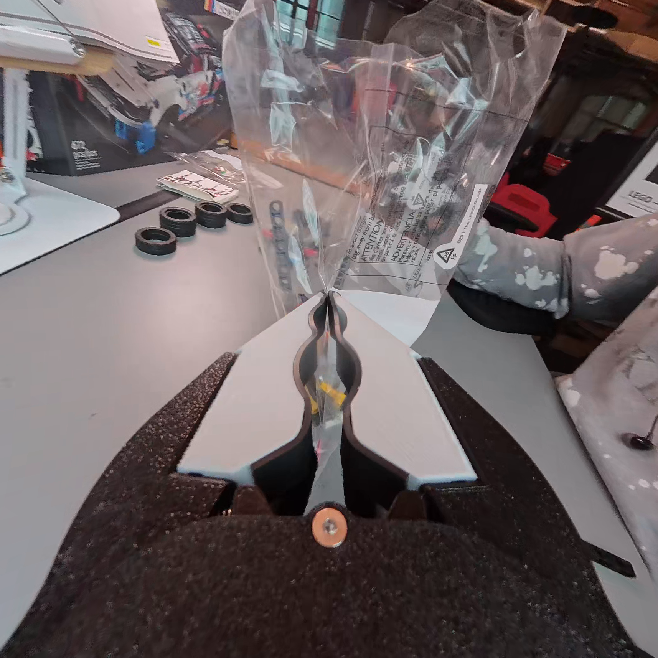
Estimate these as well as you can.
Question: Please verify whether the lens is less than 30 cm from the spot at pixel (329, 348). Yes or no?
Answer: yes

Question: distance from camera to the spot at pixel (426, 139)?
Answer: 13.3 cm

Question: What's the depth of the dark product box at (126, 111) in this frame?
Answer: 46.2 cm

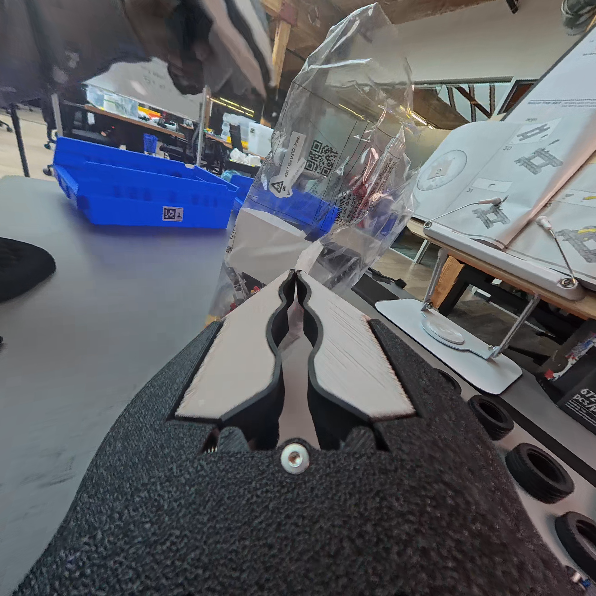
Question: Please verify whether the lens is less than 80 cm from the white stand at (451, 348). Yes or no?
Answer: yes

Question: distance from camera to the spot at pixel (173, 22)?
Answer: 23.3 cm

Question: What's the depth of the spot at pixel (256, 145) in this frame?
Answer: 418.0 cm

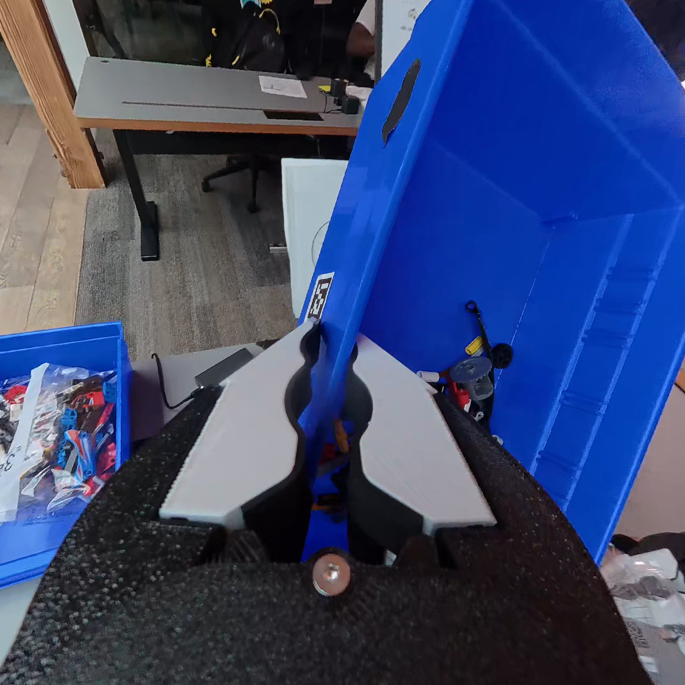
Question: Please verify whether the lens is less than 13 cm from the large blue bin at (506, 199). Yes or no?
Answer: no

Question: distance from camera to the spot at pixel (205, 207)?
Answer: 215.2 cm

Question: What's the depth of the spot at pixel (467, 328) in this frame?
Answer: 24.0 cm

